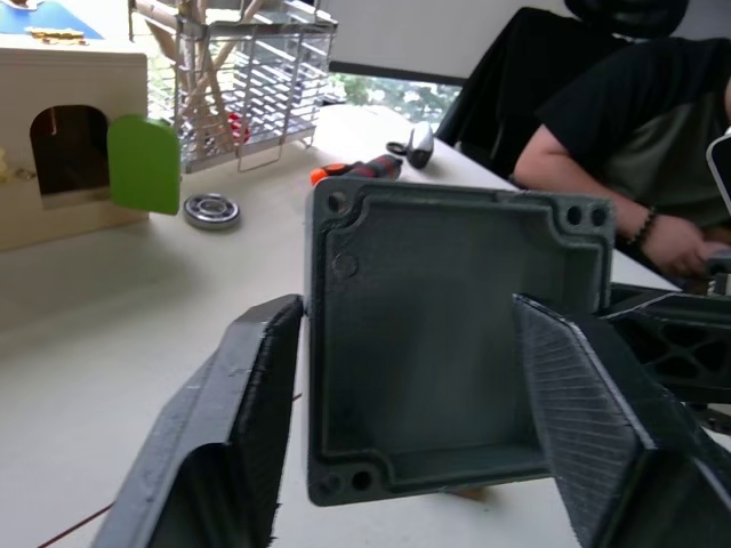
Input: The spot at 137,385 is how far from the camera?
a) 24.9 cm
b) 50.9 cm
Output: a)
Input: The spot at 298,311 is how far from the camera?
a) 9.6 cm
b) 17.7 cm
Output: a)
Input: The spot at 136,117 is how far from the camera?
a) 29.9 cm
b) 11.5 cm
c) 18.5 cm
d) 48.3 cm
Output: a)
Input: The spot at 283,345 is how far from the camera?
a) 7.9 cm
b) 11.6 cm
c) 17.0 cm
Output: a)
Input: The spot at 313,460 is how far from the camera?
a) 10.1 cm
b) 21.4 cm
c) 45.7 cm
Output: a)
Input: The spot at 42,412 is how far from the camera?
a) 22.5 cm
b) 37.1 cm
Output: a)
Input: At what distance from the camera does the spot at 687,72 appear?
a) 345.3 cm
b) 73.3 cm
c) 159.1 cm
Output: b)
